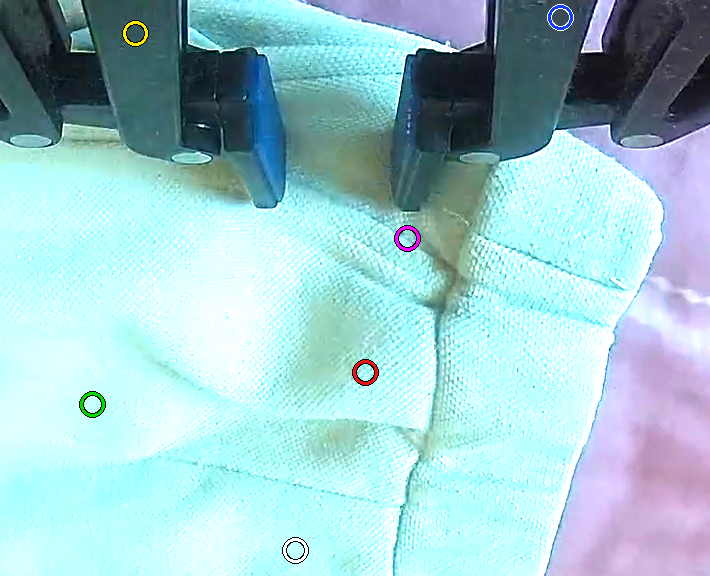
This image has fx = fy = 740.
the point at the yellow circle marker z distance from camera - 7.4 centimeters
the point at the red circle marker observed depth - 16.6 centimeters
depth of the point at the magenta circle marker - 15.3 centimeters
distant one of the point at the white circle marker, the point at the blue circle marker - the point at the white circle marker
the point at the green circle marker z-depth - 18.9 centimeters
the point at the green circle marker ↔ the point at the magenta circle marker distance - 9.8 centimeters
